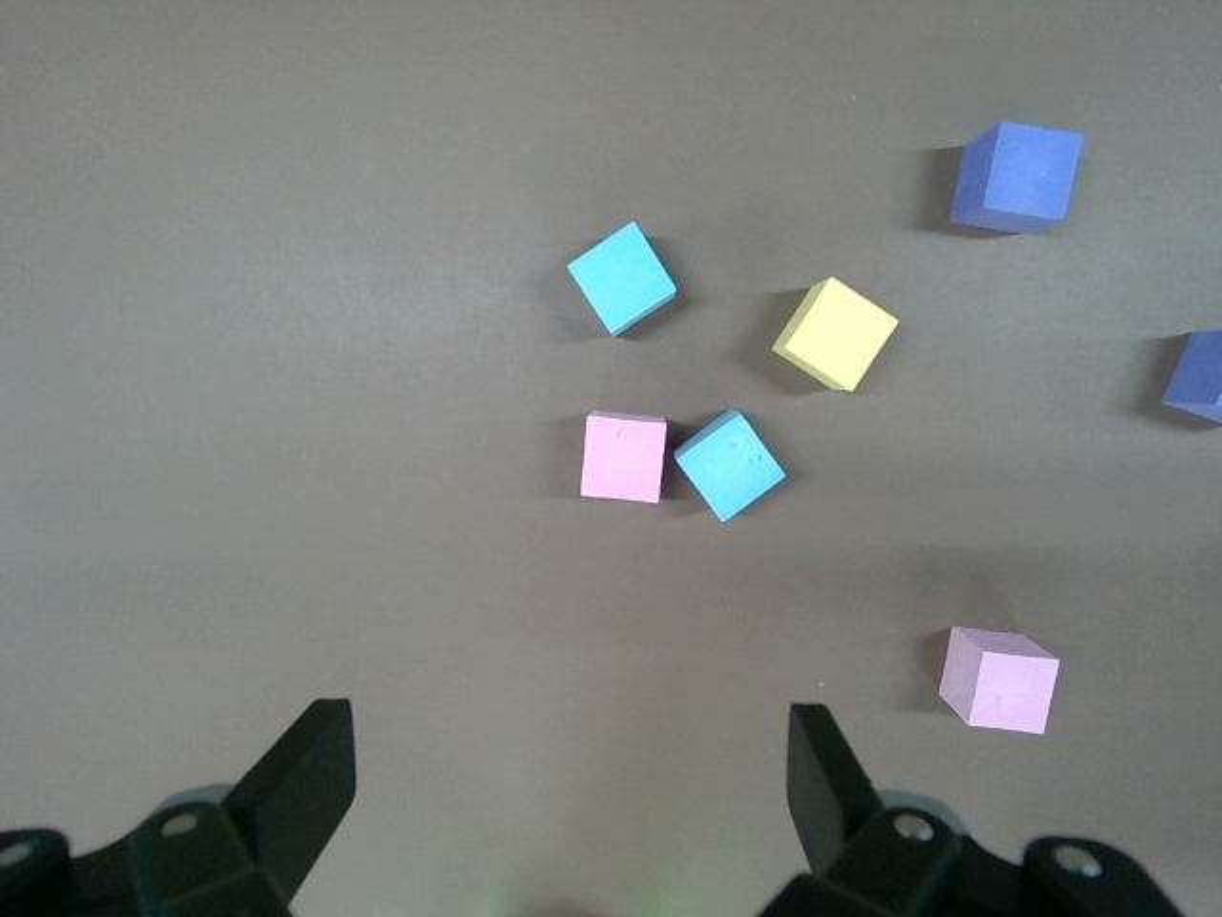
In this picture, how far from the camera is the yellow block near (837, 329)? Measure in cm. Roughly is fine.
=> approx. 54 centimeters
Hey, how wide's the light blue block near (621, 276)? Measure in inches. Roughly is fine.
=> approx. 2 inches
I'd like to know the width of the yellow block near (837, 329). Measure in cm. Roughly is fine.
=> approx. 7 centimeters
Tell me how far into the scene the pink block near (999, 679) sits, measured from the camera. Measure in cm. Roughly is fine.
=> approx. 57 centimeters
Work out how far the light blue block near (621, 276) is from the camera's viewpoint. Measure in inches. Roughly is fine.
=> approx. 21 inches
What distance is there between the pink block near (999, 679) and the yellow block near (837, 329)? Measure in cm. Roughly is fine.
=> approx. 30 centimeters
